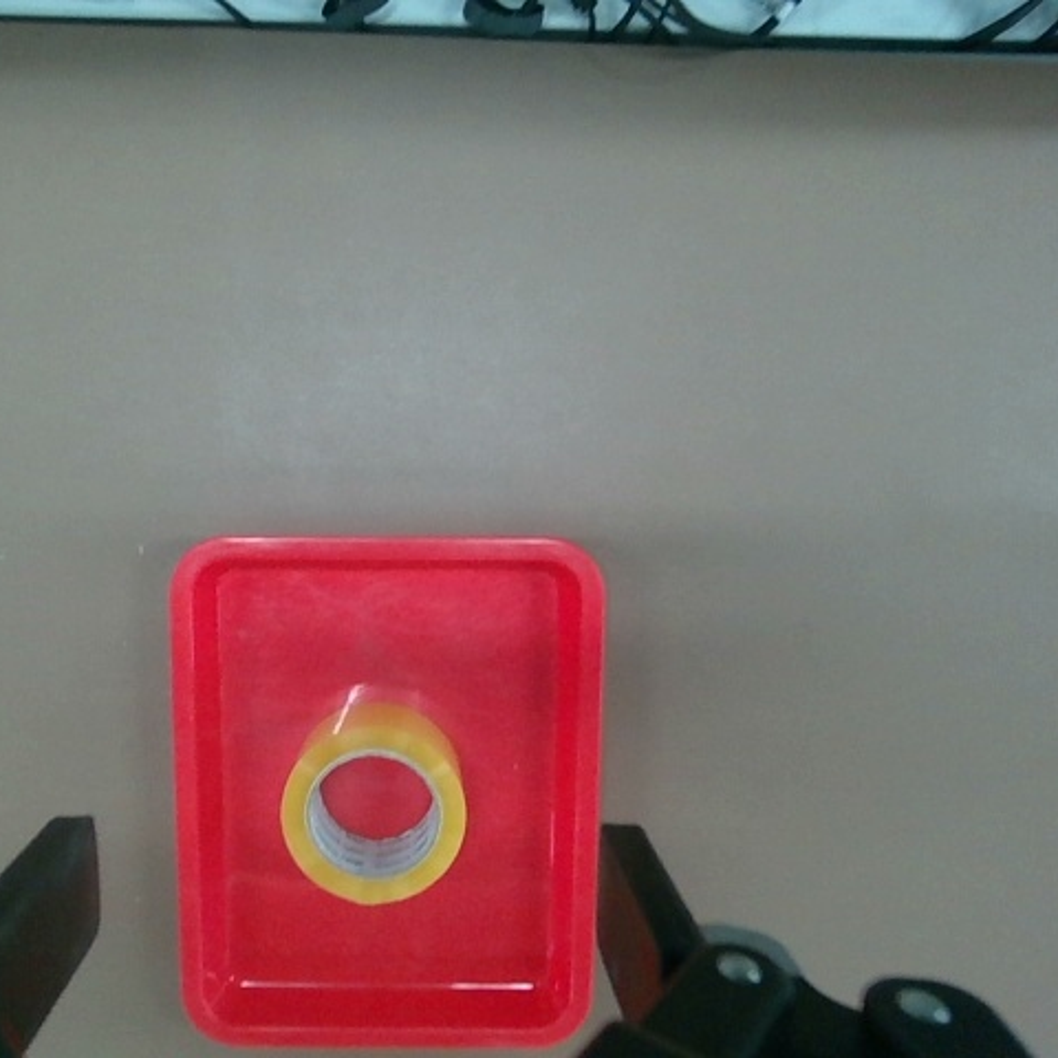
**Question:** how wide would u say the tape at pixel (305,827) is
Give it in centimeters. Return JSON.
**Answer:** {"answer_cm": 11.1}

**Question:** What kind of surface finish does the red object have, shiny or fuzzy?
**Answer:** shiny

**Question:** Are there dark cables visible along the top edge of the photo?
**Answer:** Yes, dark cables are visible along the top edge.

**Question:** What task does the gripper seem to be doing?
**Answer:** picking up or placing an item at a tray

